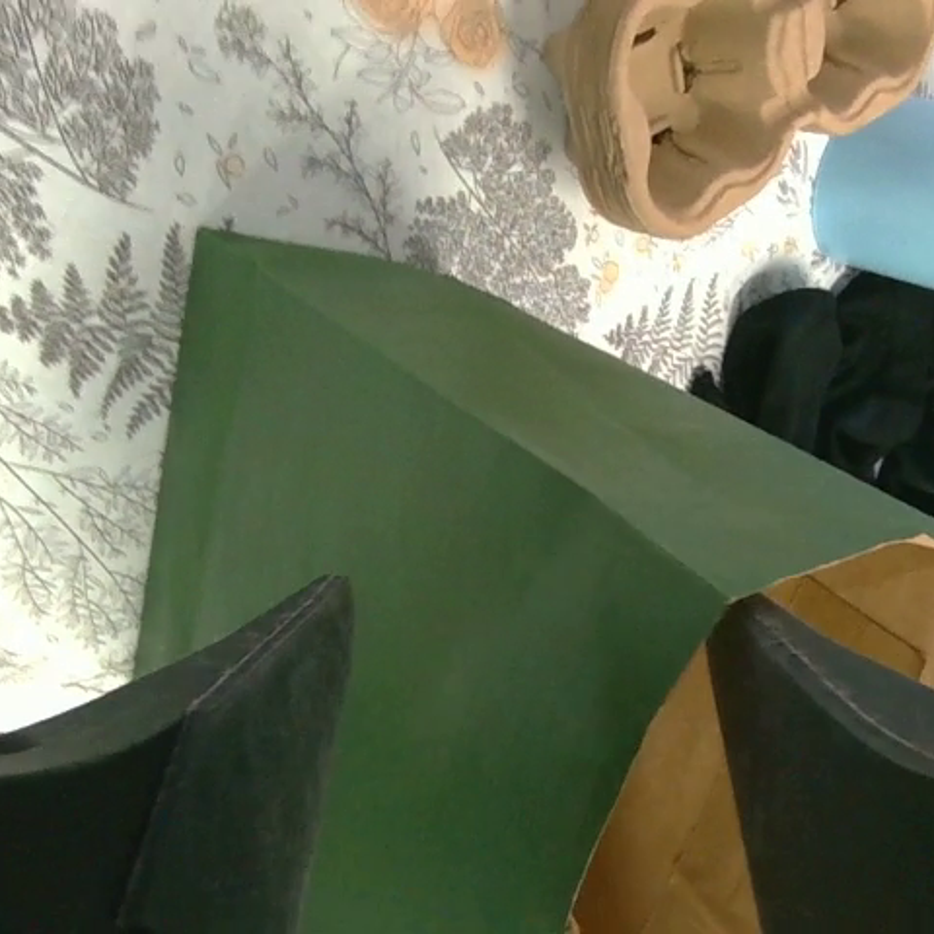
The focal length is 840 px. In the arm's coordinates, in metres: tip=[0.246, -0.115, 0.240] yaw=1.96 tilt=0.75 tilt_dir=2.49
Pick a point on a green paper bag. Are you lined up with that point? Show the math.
Green paper bag: at (423, 448)
Going straight down, the gripper lands at: (532, 581)
Gap right in the picture: about 0.007 m (measured in the arm's xy plane; from this camera angle, the point appears left of the landing spot)
Gap up in the picture: about 0.005 m
Picture right, in the arm's axes = (cos(yaw), sin(yaw)) = (cos(1.96), sin(1.96)) = (-0.379, 0.925)
Picture up, in the arm's axes = (-sin(yaw), cos(yaw)) = (-0.925, -0.379)
Move = gap right * picture right + gap up * picture up = 0.007 * (-0.379, 0.925) + 0.005 * (-0.925, -0.379) = (-0.007, 0.005) m
New position = tip + move = (0.246, -0.115) + (-0.007, 0.005) = (0.239, -0.110) m
Distance to move = sqrt((-0.007)^2 + 0.005^2) = 0.009 m
Lined up (within 0.02 m)? 0.009 < 0.02, so yes
